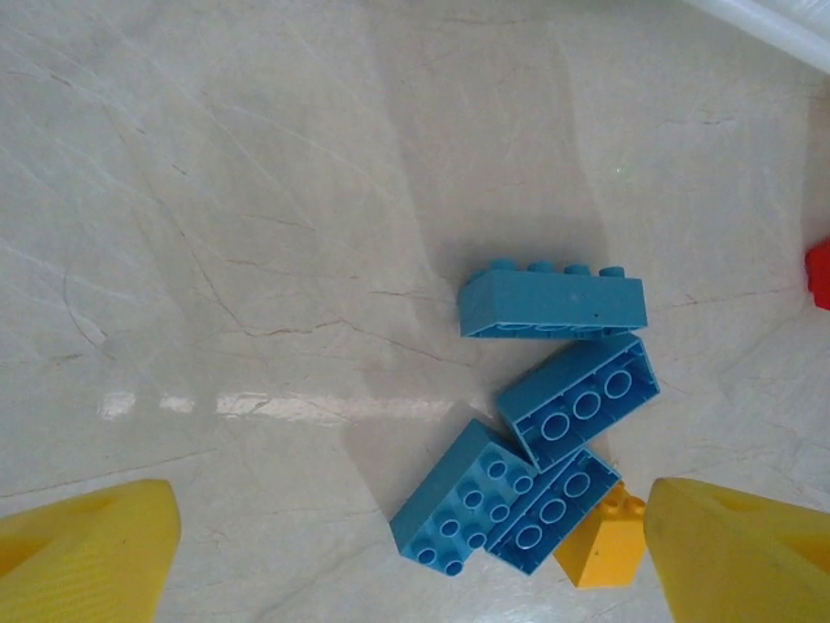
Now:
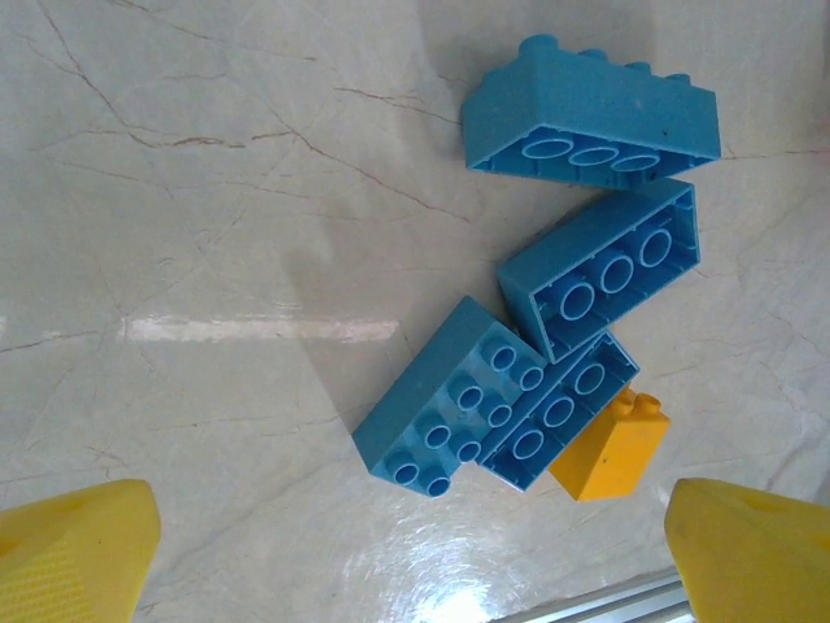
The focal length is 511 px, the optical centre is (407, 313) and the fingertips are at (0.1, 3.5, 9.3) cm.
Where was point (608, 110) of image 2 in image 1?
[549, 306]
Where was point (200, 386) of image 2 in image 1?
[280, 485]
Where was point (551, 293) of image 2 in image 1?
[535, 420]
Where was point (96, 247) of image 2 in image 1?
[220, 397]
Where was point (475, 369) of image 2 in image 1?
[477, 476]
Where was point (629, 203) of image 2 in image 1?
[593, 350]
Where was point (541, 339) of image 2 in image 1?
[528, 455]
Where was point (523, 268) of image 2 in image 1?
[510, 401]
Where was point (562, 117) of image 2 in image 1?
[513, 316]
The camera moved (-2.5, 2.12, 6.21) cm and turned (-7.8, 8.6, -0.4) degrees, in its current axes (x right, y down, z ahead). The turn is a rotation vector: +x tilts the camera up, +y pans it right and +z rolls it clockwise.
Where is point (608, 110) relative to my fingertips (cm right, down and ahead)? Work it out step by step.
Same point in image 1: (549, 306)
Lens distortion: small
With the camera's turn undone = (549, 306) rotated by (7.8, -8.6, 0.4) degrees = (470, 238)
Parallax in x = 470 - 608 = -138 px
Pixels from centre = 470 - 407 = 63 px
Depth = (focal length · move right - pixels from centre · move ahead) / parallax = (511 · (-2.5) - 63 · 6.21) / (-138) = (-1277.5 - 391.23) / (-138) = -1668.73 / (-138) = 12.1 cm
Right of the camera = (x - centre x) · depth / focal length = (608 - 407) · 12.1 / 511 = 4.8 cm
Down from the camera = (y - centre y) · depth / focal length = (110 - 313) · 12.1 / 511 = -4.8 cm
Offset = (right, down, depth) - fingertips = (4.8, -4.8, 12.1) - (0.1, 3.5, 9.3) = (4.7, -8.3, 2.8) cm
Between the fingers? no
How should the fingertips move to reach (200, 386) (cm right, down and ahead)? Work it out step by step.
Same point in image 1: (280, 485)
Lens distortion: small
With the camera's turn undone = (280, 485) rotated by (7.8, -8.6, 0.4) degrees = (200, 416)
Parallax in y = 416 - 386 = 30 px
Pixels from centre = 416 - 313 = 103 px
Depth = (focal length · move down - pixels from centre · move ahead) / parallax = (511 · 2.12 - 103 · 6.21) / 30 = (1083.32 - 639.63) / 30 = 443.69 / 30 = 14.8 cm
Right of the camera = (x - centre x) · depth / focal length = (200 - 407) · 14.8 / 511 = -6.0 cm
Down from the camera = (y - centre y) · depth / focal length = (386 - 313) · 14.8 / 511 = 2.1 cm
Offset = (right, down, depth) - fingertips = (-6.0, 2.1, 14.8) - (0.1, 3.5, 9.3) = (-6.1, -1.4, 5.5) cm
Between the fingers? no
